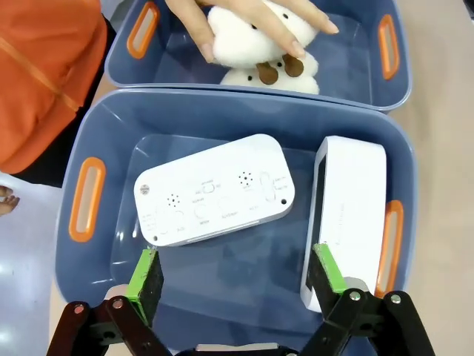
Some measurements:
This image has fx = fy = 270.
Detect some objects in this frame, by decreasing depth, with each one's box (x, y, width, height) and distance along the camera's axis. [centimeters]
- blue plastic bin: [106, 0, 306, 112]; 27.8 cm
- blue plastic bin: [56, 88, 361, 261]; 25.0 cm
- white digital alarm clock: [134, 134, 161, 112]; 21.7 cm
- white digital alarm clock: [301, 136, 86, 176]; 18.1 cm

